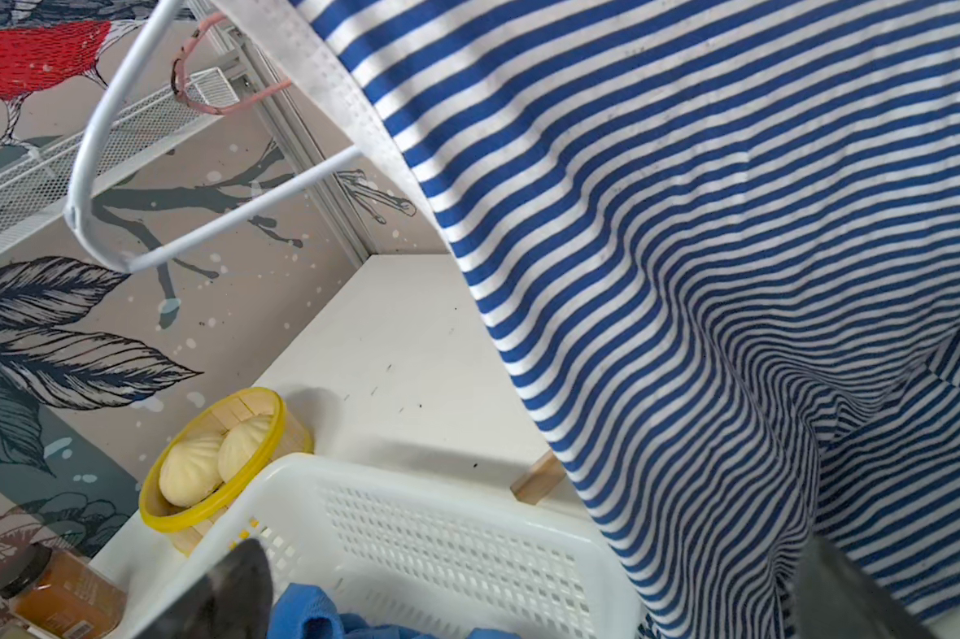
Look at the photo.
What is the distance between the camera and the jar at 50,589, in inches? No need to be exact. 20 in
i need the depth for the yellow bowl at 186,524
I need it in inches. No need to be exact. 21 in
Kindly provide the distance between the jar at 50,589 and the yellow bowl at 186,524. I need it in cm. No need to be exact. 12 cm
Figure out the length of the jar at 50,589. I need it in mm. 110 mm
